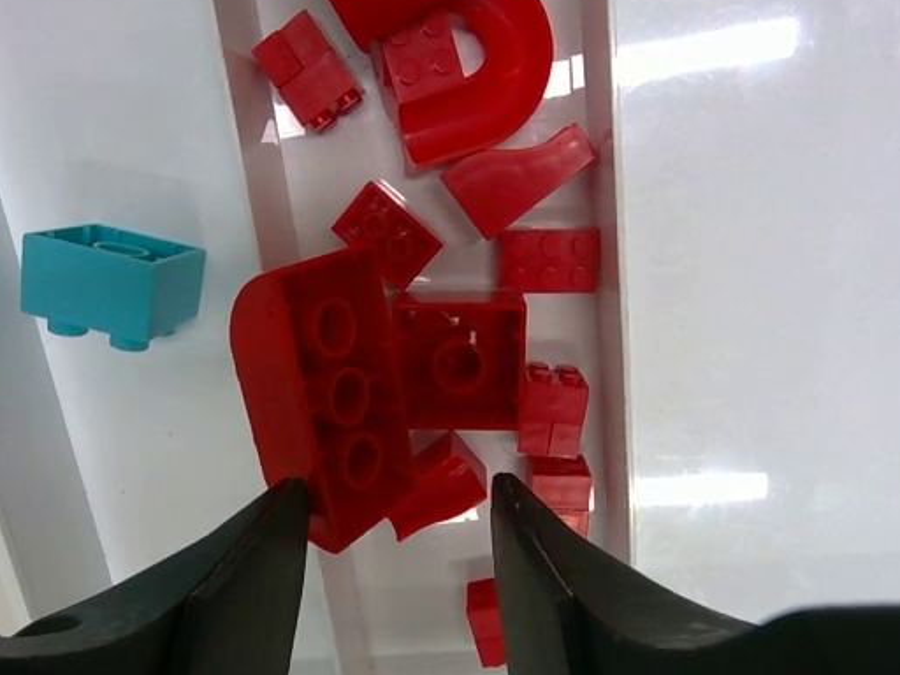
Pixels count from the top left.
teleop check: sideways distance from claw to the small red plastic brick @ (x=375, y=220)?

Left: 0.007 m

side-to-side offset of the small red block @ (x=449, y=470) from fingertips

Right: 0.012 m

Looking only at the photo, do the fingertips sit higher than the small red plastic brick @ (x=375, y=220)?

No

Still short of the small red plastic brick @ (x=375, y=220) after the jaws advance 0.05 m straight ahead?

Yes

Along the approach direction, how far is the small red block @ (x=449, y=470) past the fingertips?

0.026 m

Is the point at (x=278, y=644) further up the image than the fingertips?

No

